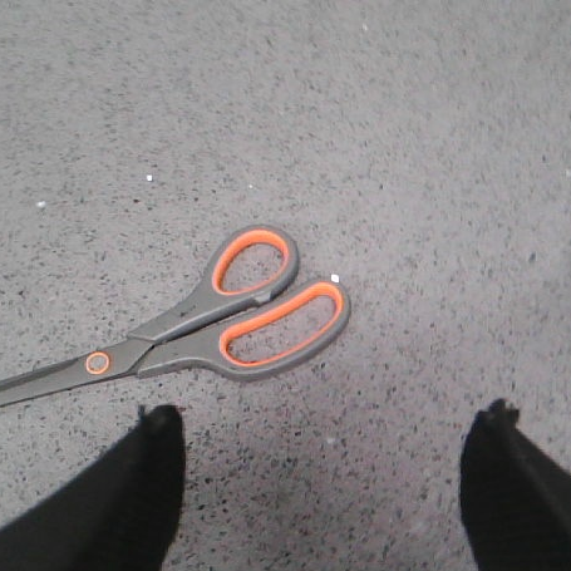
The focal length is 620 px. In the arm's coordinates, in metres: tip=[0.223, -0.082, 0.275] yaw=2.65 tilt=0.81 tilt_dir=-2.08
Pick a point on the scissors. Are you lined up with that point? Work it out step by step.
Scissors: pixel (191, 335)
Spot straight below the gripper: (306, 522)
Gap right in the picture ≈ -0.058 m
Gap up in the picture ≈ 0.080 m
Picture right, in the arm's axes = (cos(yaw), sin(yaw)) = (cos(2.65), sin(2.65)) = (-0.882, 0.472)
Picture up, in the arm's axes = (-sin(yaw), cos(yaw)) = (-0.472, -0.882)
Move = gap right * picture right + gap up * picture up = -0.058 * (-0.882, 0.472) + 0.080 * (-0.472, -0.882) = (0.013, -0.098) m
Goal = tip + move = (0.223, -0.082) + (0.013, -0.098) = (0.236, -0.180) m
Distance to move = sqrt(0.013^2 + (-0.098)^2) = 0.099 m
Lined up (within 0.02 m)? 0.099 >= 0.02, so no
